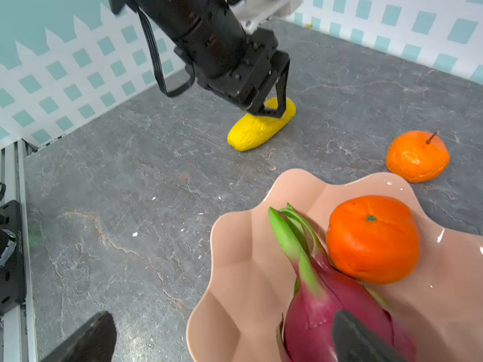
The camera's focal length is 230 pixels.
(1) If this picture were projected onto a screen, which side would the tangerine @ <372, 238> be on for the audience in front: left or right? Return JSON.
Solution: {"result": "right"}
(2) If this photo were printed on thin paper, held up to a light and viewed from the back, on which side would the tangerine @ <372, 238> be: right or left? Return JSON.
Solution: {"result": "left"}
(3) Scanning sideways across the image, starting from which edge, right or left, would the magenta dragon fruit @ <316, 320> turn up sooner? Return JSON.
Solution: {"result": "right"}
(4) If you swept your eyes down from the top edge of the picture, which of the yellow fruit @ <259, 128> or the tangerine @ <372, 238> would you come to first? Return JSON.
Solution: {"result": "the yellow fruit"}
(5) In the camera view, is neither 'the gripper is left of the magenta dragon fruit @ <316, 320>' nor 'the magenta dragon fruit @ <316, 320> is right of the gripper' false? Return JSON.
Solution: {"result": "yes"}
(6) If you push the yellow fruit @ <259, 128> sideways from its left side, as seen from the camera, does it move toward the gripper or away from the gripper? Return JSON.
Solution: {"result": "away from the gripper"}
